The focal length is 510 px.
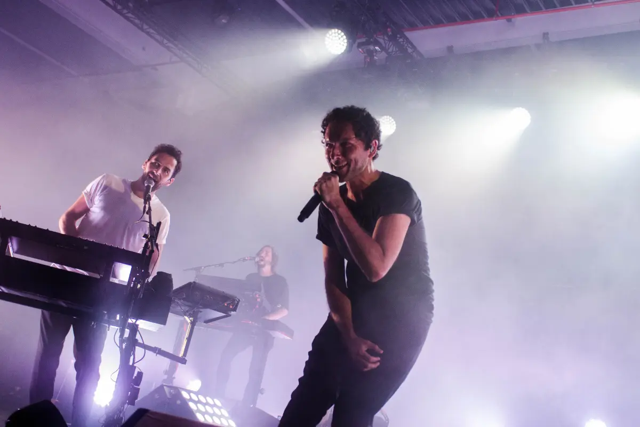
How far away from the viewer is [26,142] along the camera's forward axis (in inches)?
389

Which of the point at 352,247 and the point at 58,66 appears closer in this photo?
the point at 352,247

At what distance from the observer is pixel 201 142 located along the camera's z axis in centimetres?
1093

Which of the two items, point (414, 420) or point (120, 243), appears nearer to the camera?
point (120, 243)

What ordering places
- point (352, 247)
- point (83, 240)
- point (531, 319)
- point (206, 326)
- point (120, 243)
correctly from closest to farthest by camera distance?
1. point (352, 247)
2. point (83, 240)
3. point (120, 243)
4. point (206, 326)
5. point (531, 319)

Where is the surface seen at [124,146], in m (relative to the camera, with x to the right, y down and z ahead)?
(-4.10, -1.41, 10.62)

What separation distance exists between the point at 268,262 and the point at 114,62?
536cm

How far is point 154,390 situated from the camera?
4793 mm

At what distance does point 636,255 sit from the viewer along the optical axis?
282 inches

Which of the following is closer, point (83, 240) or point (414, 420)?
point (83, 240)

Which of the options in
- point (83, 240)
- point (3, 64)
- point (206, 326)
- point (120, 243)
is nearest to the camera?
point (83, 240)

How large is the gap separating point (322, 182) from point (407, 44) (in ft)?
20.5

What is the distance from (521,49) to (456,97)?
4.38ft

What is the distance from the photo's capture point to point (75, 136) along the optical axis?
10.2 m

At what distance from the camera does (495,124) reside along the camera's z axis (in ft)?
28.5

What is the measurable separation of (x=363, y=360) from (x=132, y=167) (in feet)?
32.7

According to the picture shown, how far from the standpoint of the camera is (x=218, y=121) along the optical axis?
1070 centimetres

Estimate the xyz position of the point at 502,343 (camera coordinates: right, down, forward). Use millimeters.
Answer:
(2802, 1998, 7785)

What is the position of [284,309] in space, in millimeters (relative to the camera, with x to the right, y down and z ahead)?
(-493, 1339, 7039)

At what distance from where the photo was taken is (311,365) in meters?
1.92

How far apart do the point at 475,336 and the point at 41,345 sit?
6627mm

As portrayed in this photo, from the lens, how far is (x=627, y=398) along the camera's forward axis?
6680 millimetres

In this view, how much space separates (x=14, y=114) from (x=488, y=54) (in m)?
8.73
